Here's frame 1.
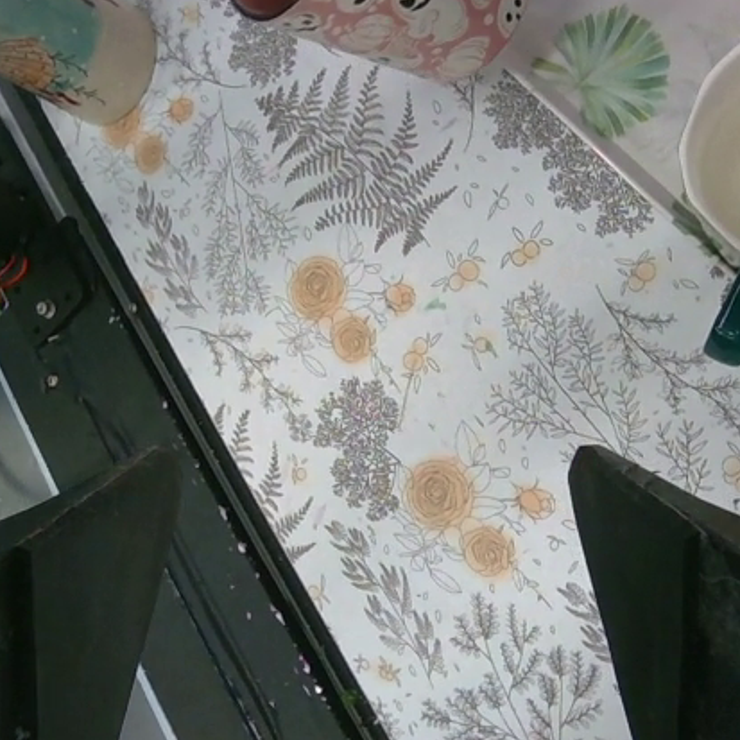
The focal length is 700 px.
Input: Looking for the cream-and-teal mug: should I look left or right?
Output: left
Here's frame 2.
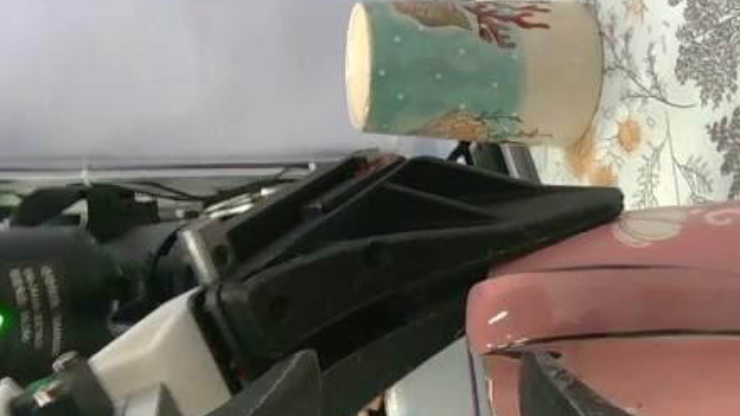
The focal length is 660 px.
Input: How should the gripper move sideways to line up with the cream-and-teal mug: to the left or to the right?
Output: right
